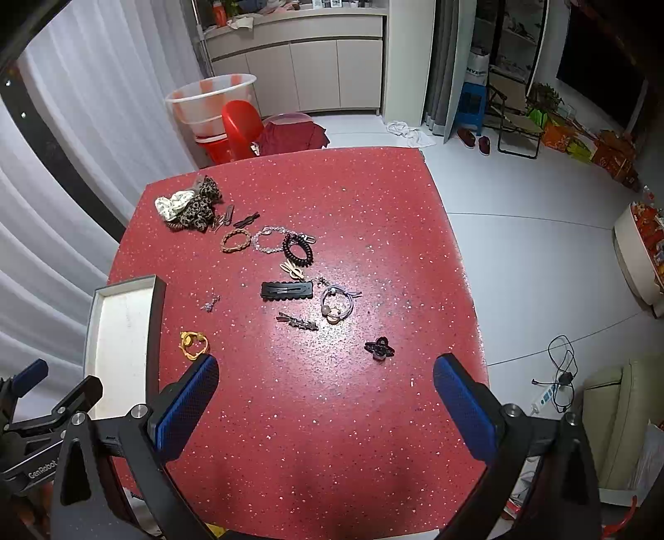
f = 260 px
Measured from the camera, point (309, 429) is 30.4cm away.
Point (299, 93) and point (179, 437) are 187.2cm apart.
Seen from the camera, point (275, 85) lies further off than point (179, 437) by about 122.7cm.
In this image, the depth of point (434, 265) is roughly 39.4cm.
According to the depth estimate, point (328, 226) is 44.3cm from the camera.
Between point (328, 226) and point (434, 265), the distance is 19.4cm.
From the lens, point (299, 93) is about 137.1cm away.
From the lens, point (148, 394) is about 30.4cm away.
